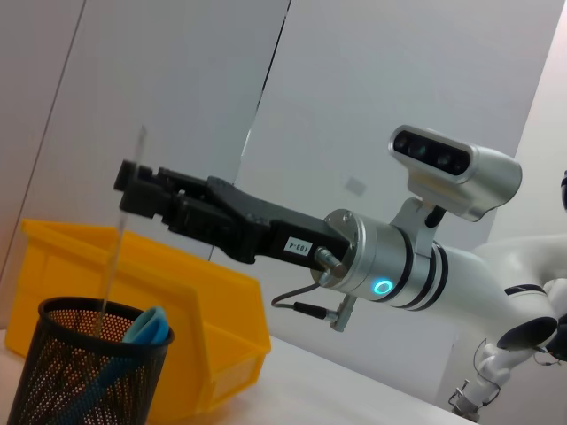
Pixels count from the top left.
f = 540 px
[request] Quick check: how far is the scissors at (146, 326) from point (495, 381)?
a: 42 cm
b: 85 cm
c: 171 cm
d: 21 cm
[reply] c: 171 cm
[request] point (430, 96) or the scissors at (146, 326) nearer to camera
a: the scissors at (146, 326)
b: point (430, 96)
[reply] a: the scissors at (146, 326)
[request] Camera distance of point (495, 381)?
a: 178 cm
b: 118 cm
[reply] a: 178 cm
[request] How far is point (520, 32) from me, looking through this camera?
a: 79 cm
b: 42 cm
[reply] a: 79 cm
[request] Quick one: depth of point (552, 187)?
a: 231 cm
b: 866 cm
c: 1675 cm
d: 447 cm
[reply] a: 231 cm
[request] What's the camera's distance to point (314, 146)?
a: 18 cm
b: 86 cm
c: 39 cm
[reply] b: 86 cm
[request] depth of point (381, 180)
a: 41 cm
b: 83 cm
[reply] b: 83 cm
